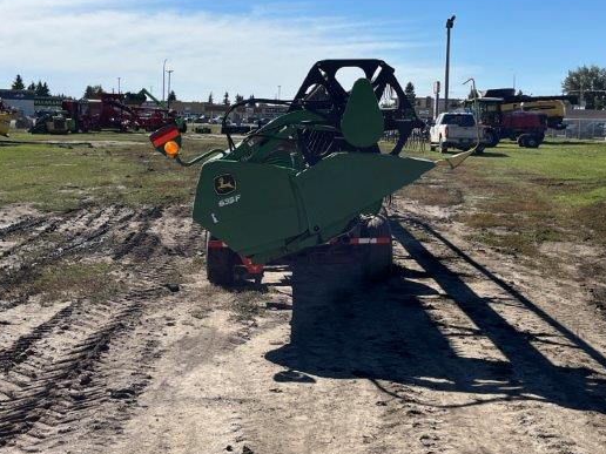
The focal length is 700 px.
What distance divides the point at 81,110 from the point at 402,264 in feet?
174

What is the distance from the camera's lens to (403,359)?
6644 mm

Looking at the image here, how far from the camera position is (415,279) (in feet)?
32.7

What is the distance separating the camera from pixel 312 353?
267 inches

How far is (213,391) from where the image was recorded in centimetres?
586

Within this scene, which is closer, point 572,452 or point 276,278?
point 572,452

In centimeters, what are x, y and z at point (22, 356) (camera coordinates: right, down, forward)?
(-259, 119, 663)

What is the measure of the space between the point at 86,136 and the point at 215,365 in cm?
5183

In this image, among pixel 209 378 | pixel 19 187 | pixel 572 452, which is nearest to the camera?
pixel 572 452

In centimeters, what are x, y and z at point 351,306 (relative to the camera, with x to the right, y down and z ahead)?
(58, 95, 842)

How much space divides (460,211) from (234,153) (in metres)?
9.87

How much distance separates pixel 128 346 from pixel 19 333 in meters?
1.24

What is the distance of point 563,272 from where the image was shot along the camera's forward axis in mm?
10506

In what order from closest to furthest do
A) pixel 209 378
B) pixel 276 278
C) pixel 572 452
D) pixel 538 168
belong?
pixel 572 452 → pixel 209 378 → pixel 276 278 → pixel 538 168

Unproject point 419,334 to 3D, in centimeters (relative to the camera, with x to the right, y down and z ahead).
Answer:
(123, 113, 741)

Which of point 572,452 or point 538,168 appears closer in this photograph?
point 572,452

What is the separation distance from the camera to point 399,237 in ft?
43.6

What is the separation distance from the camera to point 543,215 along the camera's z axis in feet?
52.3

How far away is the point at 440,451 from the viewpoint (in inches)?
188

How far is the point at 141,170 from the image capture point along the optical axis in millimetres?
26039

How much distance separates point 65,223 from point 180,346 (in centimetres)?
837

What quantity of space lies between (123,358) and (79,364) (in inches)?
15.7

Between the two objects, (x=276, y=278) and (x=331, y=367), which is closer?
(x=331, y=367)
